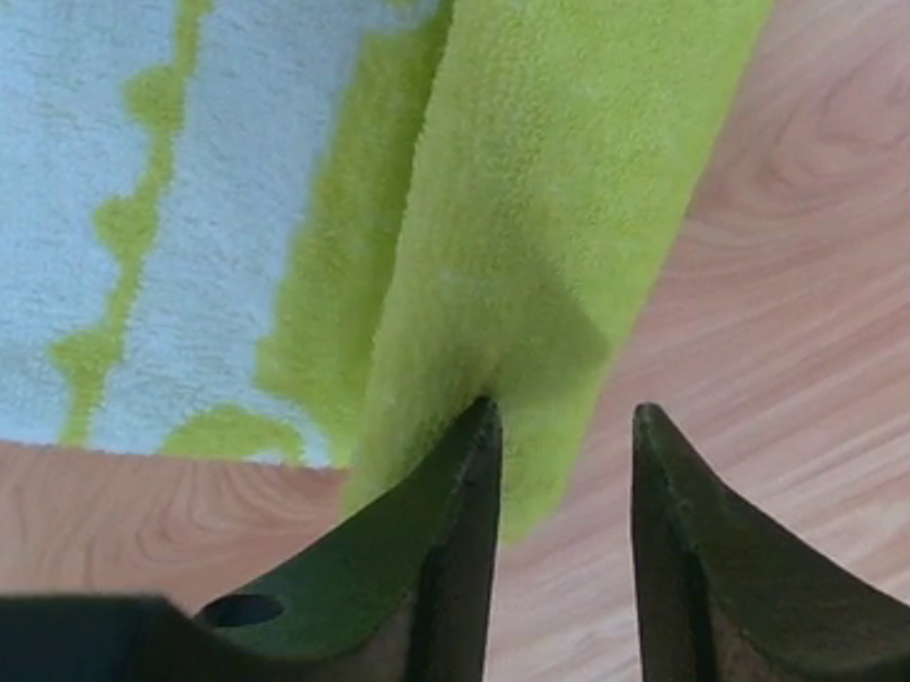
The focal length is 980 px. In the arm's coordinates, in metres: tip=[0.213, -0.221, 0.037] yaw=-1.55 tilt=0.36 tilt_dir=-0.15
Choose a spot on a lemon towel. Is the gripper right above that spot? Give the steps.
Lemon towel: pixel (246, 63)
Where the gripper would land: (560, 390)
Offset right in the picture ≈ -0.043 m
Offset up in the picture ≈ 0.054 m
Picture right, in the arm's axes = (cos(yaw), sin(yaw)) = (cos(-1.55), sin(-1.55)) = (0.021, -1.000)
Picture up, in the arm's axes = (-sin(yaw), cos(yaw)) = (1.000, 0.021)
Move = offset right * picture right + offset up * picture up = -0.043 * (0.021, -1.000) + 0.054 * (1.000, 0.021) = (0.053, 0.044) m
Goal = tip + move = (0.213, -0.221) + (0.053, 0.044) = (0.266, -0.177) m
Length of the move = sqrt(0.053^2 + 0.044^2) = 0.069 m
Lined up (within 0.02 m)? 0.069 >= 0.02, so no
